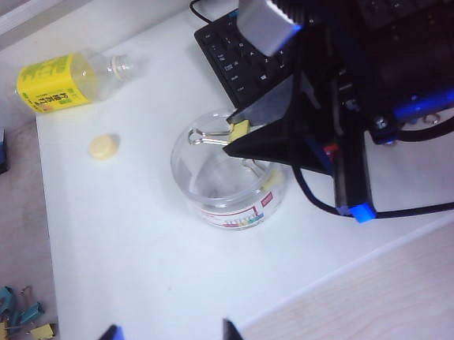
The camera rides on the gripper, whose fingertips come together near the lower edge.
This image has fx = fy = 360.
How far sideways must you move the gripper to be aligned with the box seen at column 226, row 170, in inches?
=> right: 1.0 inches
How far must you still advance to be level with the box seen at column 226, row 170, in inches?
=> 11.3 inches
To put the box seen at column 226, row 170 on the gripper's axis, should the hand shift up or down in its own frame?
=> down
